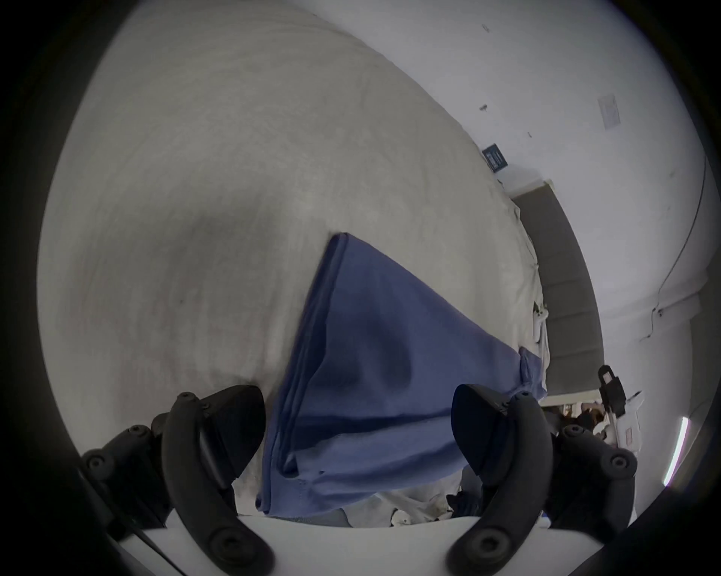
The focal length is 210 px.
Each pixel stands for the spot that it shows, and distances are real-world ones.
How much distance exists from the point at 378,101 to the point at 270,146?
23.2 centimetres

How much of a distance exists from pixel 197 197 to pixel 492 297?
1.313 ft

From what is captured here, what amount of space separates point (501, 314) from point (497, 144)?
1.066 meters

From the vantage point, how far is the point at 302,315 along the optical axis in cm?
10.8

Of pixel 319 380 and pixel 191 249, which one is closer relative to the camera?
pixel 191 249

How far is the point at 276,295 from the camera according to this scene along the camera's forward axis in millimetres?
100

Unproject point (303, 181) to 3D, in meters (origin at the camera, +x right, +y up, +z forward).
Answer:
(-0.038, 0.070, 0.124)

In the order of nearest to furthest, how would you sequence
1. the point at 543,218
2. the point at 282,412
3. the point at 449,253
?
the point at 282,412
the point at 449,253
the point at 543,218

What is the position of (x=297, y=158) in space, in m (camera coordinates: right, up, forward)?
(-0.043, 0.090, 0.124)

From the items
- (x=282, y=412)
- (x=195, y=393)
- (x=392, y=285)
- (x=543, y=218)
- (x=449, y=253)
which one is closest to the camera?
(x=195, y=393)

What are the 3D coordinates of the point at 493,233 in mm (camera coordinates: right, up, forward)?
(310, 130, 427)

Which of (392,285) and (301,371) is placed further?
(392,285)

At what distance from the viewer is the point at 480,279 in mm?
293

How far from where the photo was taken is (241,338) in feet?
0.278

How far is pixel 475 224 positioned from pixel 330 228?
322 mm

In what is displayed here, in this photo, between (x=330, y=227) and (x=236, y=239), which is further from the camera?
(x=330, y=227)

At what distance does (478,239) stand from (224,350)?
387mm

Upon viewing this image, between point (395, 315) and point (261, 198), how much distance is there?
0.381 ft

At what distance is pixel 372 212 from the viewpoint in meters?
0.160

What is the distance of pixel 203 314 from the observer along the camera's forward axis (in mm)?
76

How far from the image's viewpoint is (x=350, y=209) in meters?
0.145

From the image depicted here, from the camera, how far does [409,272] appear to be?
17.0 cm

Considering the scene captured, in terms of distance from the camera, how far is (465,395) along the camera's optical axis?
8.6 cm
